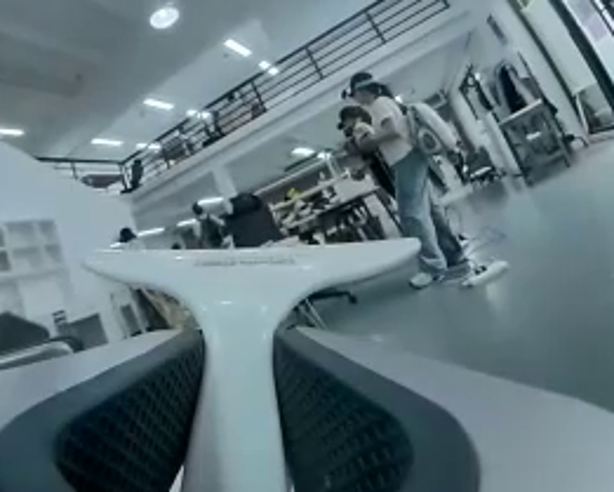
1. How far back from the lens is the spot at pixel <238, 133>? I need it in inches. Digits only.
237.5
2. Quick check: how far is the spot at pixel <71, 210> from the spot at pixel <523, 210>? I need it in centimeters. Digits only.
511.2
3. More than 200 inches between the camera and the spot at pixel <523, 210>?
no
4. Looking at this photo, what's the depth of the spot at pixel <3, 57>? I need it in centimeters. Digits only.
433.6
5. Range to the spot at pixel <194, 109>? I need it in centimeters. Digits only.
666.5
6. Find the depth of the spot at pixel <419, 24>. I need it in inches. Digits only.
191.0
